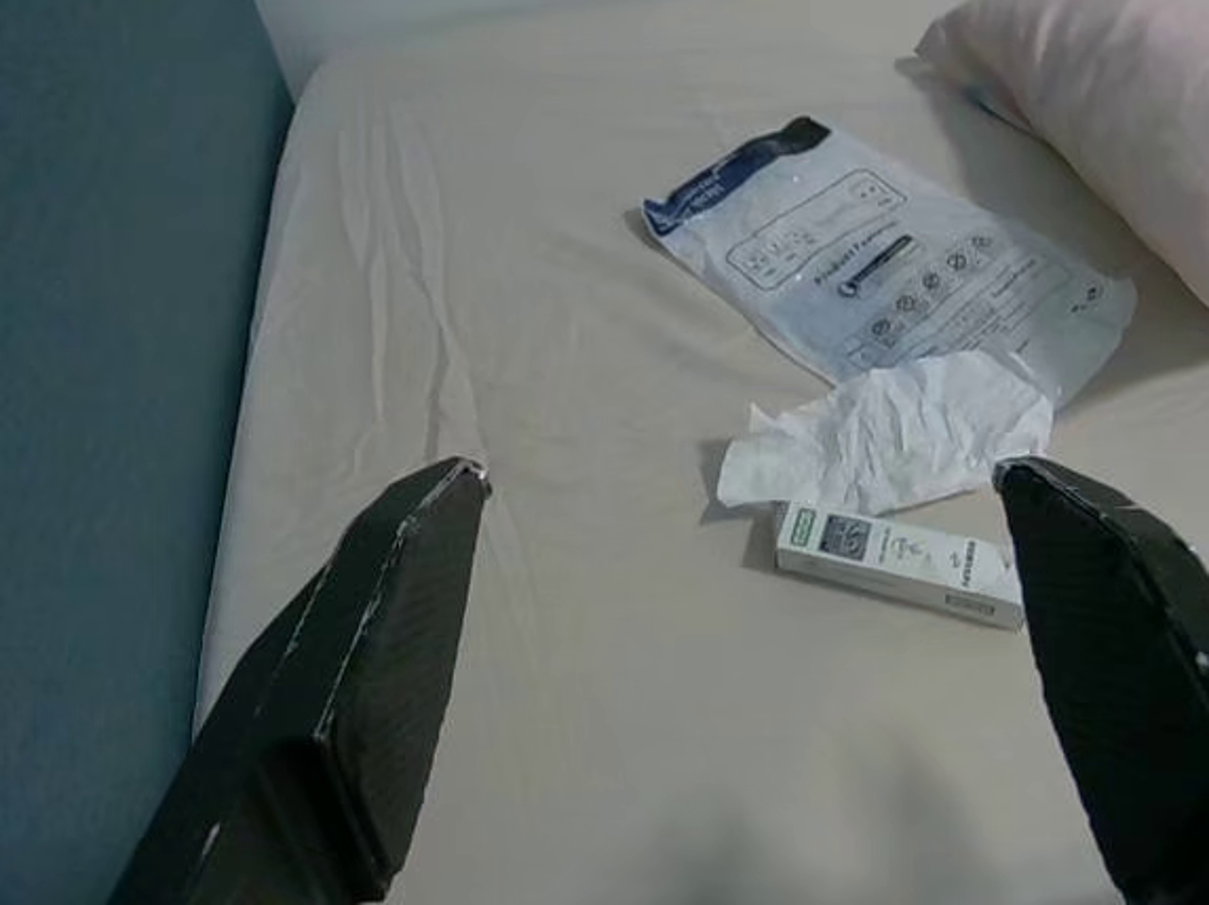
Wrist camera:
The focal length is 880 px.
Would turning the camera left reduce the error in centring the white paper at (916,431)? no
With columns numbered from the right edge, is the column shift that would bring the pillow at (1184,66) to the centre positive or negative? positive
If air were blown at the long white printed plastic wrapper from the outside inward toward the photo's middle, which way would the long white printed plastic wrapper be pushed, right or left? left
